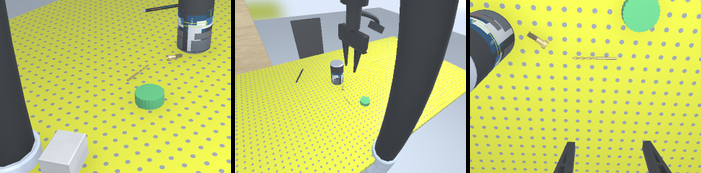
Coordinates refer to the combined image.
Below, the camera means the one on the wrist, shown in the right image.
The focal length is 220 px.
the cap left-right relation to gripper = right
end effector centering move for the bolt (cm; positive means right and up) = -8.4, +2.7
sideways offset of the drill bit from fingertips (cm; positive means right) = -0.7
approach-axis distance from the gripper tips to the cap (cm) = 16.7
